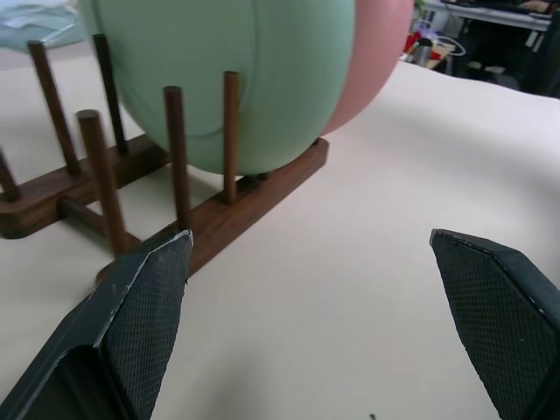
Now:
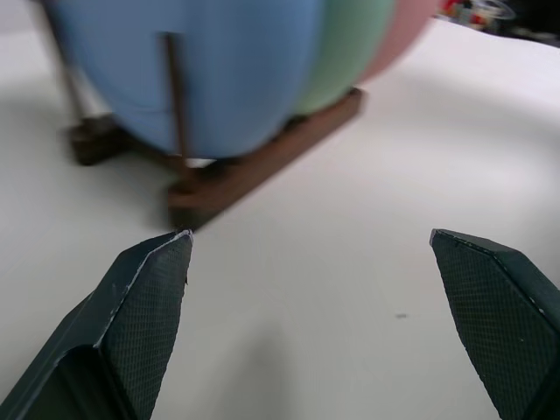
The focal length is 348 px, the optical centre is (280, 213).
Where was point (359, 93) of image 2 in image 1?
[325, 142]
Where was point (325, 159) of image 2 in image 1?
[286, 217]
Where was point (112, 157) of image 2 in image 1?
[50, 224]
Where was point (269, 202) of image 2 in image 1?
[224, 273]
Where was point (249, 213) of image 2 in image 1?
[202, 287]
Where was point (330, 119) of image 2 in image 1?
[291, 172]
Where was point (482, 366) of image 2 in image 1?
on the gripper
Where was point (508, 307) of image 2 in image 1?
on the gripper
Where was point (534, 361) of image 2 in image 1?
on the gripper
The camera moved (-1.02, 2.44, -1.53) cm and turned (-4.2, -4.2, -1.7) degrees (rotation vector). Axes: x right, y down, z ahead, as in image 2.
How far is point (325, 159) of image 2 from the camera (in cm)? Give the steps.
In image 1: (286, 217)
Lens distortion: small
With the camera's turn undone = (286, 217) rotated by (4.2, 4.2, 1.7) degrees = (312, 192)
Disparity in y = 192 - 159 = 33 px
Pixels from centre = 192 - 213 = -21 px
Depth = (focal length * move down - pixels from centre * move ahead) / disparity = (348 * 2.44 - (-21) * (-1.53)) / 33 = (849.12 - 32.13) / 33 = 816.99 / 33 = 24.8 cm
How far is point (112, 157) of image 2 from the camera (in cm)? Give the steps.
In image 1: (50, 224)
Lens distortion: small
With the camera's turn undone = (50, 224) rotated by (4.2, 4.2, 1.7) degrees = (85, 192)
Disparity in y = 192 - 157 = 35 px
Pixels from centre = 192 - 213 = -21 px
Depth = (focal length * move down - pixels from centre * move ahead) / disparity = (348 * 2.44 - (-21) * (-1.53)) / 35 = (849.12 - 32.13) / 35 = 816.99 / 35 = 23.3 cm
